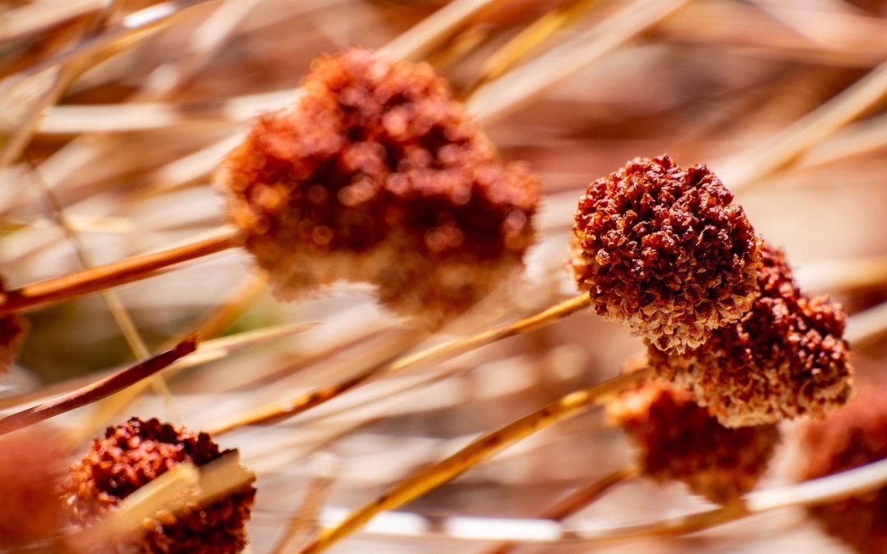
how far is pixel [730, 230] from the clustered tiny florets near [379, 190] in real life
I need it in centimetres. 3.2 cm
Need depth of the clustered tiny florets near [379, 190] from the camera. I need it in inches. 4.7 in
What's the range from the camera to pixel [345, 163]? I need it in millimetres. 119 mm
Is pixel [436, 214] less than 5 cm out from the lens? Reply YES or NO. NO
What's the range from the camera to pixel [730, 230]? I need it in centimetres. 10.6 cm
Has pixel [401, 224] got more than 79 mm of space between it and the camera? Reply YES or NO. YES
